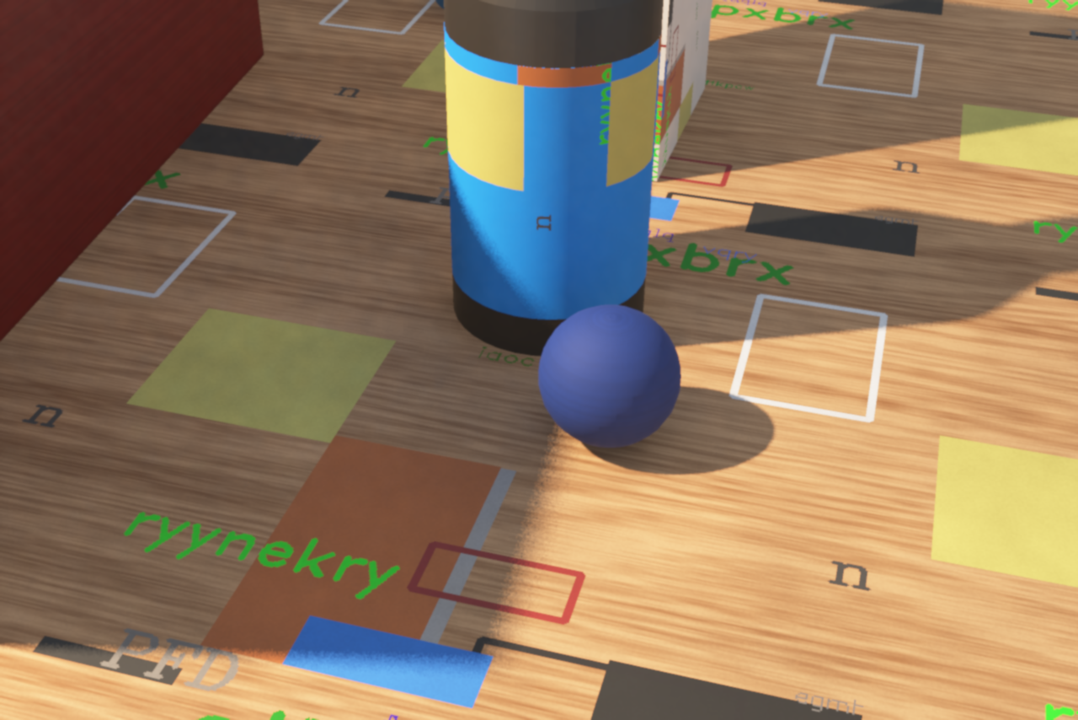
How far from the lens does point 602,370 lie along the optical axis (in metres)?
0.390

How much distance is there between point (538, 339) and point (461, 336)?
2.9 cm

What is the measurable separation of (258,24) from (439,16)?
99mm

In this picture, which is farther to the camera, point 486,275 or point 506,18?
point 486,275

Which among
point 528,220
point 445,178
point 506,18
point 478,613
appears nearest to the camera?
point 478,613

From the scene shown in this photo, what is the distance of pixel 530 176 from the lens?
0.417 meters

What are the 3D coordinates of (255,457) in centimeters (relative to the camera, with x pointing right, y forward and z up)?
(-8.5, 41.2, -2.9)

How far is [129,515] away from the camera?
1.282ft

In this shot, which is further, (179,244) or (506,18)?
(179,244)

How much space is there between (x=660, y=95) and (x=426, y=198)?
3.95 inches

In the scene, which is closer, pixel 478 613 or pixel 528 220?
pixel 478 613

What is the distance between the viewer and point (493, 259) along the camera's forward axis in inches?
17.33

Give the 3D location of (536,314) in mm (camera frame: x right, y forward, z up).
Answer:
(-1, 446, 15)

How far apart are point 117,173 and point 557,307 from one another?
7.65 inches

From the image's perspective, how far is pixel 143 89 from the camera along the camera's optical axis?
538 mm

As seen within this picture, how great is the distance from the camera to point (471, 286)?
0.454 m

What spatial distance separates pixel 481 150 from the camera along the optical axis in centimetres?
42.0

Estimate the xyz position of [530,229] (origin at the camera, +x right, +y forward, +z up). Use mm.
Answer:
(-2, 428, 41)

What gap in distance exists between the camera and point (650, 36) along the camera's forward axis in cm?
40.8

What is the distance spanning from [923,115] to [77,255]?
36.3 cm

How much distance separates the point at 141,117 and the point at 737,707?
341mm

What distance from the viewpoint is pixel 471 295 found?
457 millimetres

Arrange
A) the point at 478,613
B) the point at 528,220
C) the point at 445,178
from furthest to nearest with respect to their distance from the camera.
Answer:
the point at 445,178 > the point at 528,220 > the point at 478,613
